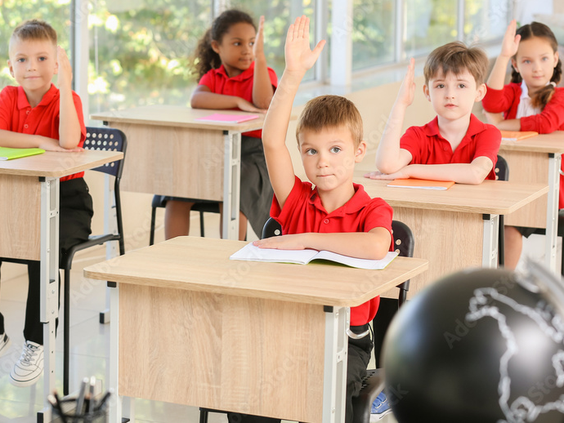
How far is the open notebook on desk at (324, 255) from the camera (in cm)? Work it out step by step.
Edge pixels: (236, 252), (391, 261)
True size ≈ 31.4 cm
Apparent size = √((391 − 236)² + (261 − 252)²) = 155 px
Focal length ≈ 1890 px
Distance from the camera = focal length × true size ÷ apparent size = 1890 × 31.4 ÷ 155 = 382.9 cm
